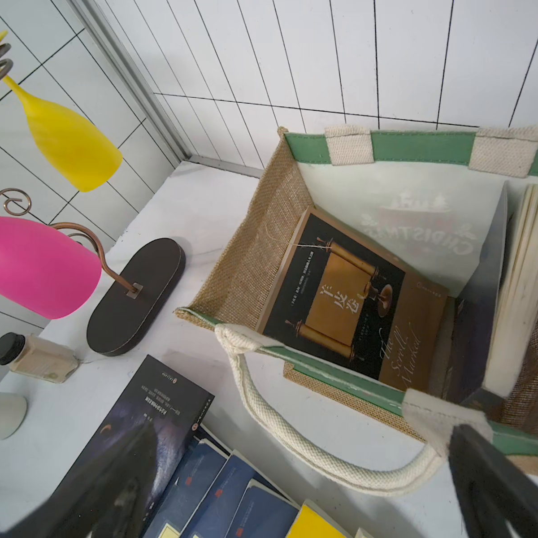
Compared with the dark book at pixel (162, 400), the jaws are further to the right in the image.
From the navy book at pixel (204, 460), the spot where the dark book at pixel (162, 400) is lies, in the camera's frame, 7 centimetres to the left, 4 centimetres up and 5 centimetres forward.
